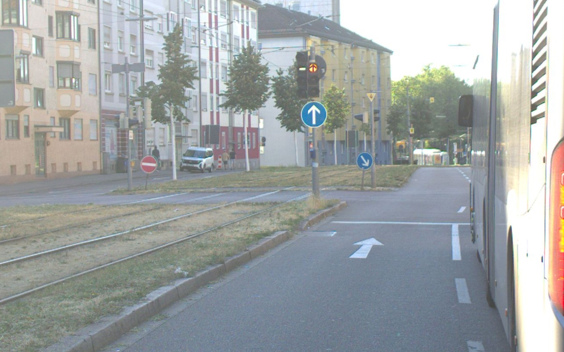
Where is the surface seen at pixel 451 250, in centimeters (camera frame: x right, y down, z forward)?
(262, 114, 2350)

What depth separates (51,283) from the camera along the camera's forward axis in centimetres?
1685

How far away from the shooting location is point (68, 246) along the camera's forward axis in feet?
78.9

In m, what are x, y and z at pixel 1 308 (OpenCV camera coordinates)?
(-2.63, 1.23, 14.15)

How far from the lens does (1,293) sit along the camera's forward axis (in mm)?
15930

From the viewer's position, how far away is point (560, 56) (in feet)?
20.2

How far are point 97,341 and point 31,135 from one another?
221 ft

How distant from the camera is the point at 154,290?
14510 millimetres

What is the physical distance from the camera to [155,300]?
1376 centimetres

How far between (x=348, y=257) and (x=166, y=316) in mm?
8235

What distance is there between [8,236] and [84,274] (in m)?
8.99

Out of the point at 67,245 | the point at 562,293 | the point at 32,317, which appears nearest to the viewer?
the point at 562,293

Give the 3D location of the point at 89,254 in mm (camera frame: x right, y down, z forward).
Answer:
(-2776, 1122, 21783)

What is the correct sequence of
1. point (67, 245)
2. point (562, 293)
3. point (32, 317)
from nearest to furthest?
point (562, 293) < point (32, 317) < point (67, 245)

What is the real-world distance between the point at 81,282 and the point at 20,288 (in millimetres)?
658

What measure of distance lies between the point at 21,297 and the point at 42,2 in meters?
65.5

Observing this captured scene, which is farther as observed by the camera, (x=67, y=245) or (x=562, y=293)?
(x=67, y=245)

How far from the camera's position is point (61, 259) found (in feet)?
67.3

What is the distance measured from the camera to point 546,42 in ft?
18.9

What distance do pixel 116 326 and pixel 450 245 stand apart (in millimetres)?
13321

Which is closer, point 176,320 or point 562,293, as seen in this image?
point 562,293

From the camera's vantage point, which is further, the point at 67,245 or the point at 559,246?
the point at 67,245

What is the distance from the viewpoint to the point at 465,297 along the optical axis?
1583 centimetres
